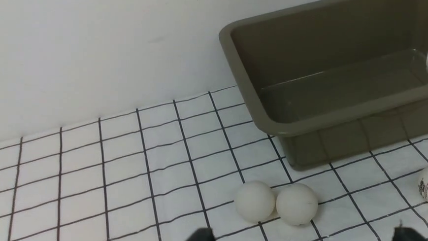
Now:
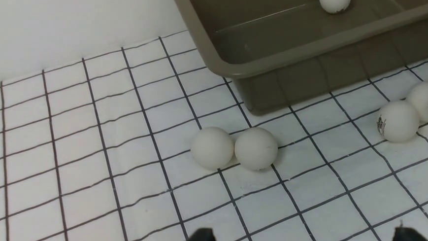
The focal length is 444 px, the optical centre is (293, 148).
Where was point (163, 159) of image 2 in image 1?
[207, 209]
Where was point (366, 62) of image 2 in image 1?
[407, 124]
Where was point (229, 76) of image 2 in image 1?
[275, 134]
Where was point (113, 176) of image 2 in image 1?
[159, 223]
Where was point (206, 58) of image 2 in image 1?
[253, 114]
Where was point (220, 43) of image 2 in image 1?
[265, 99]
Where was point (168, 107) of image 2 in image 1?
[214, 158]
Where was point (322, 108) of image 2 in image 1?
[362, 167]
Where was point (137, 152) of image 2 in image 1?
[183, 200]
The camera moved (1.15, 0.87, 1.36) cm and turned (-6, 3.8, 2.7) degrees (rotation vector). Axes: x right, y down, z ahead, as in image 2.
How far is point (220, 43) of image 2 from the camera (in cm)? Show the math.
Same point in image 1: (265, 99)
Lens distortion: small
With the camera's turn undone = (265, 99) rotated by (6, -3.8, -2.7) degrees = (231, 53)
Shift in x = 231 − 220 = 11 px
Pixels from centre = 231 − 293 = -62 px
Depth = (focal length × move right − pixels from centre × move ahead) / shift = (444 × 1.15 − (-62) × 1.36) / 11 = (510.6 − (-84.32)) / 11 = 594.92 / 11 = 54.1 cm
